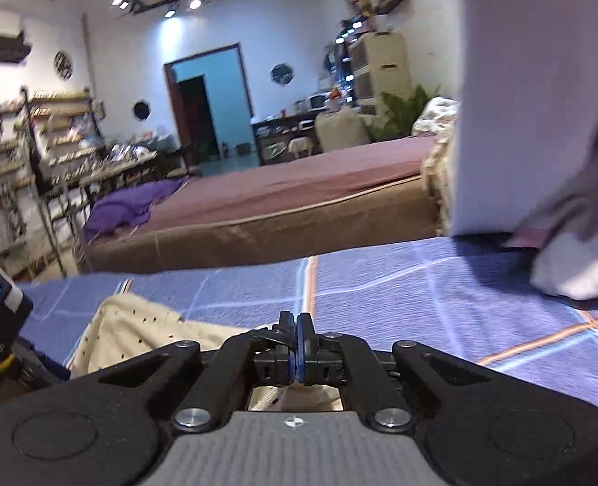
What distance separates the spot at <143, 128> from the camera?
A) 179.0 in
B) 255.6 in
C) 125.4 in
A
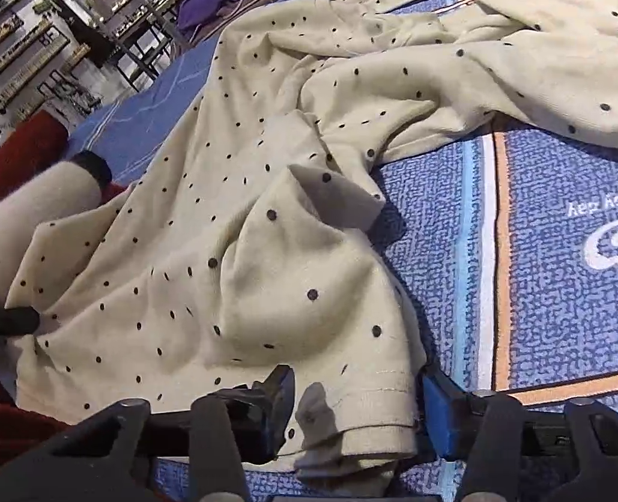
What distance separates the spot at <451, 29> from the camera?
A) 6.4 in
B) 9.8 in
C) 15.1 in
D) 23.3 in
B
